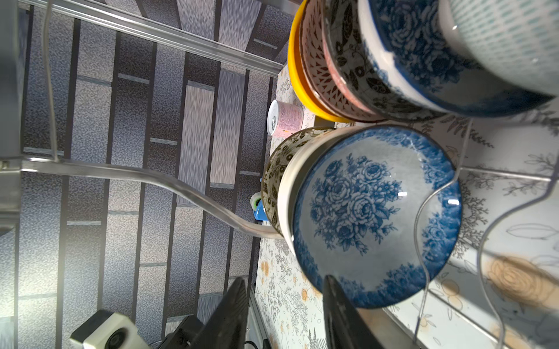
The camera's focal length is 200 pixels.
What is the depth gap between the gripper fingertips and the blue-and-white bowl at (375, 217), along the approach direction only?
8.0 centimetres in the pointing direction.

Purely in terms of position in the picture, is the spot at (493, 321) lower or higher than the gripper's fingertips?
In the picture, the spot at (493, 321) appears lower than the gripper's fingertips.

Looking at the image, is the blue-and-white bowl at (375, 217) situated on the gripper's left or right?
Right for the blue-and-white bowl at (375, 217).

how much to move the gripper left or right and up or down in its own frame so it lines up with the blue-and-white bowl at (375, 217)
It's 8.3 centimetres to the right and 2.2 centimetres down in the gripper's frame.

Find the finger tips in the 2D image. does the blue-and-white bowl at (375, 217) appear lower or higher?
In the 2D image, the blue-and-white bowl at (375, 217) appears higher than the finger tips.

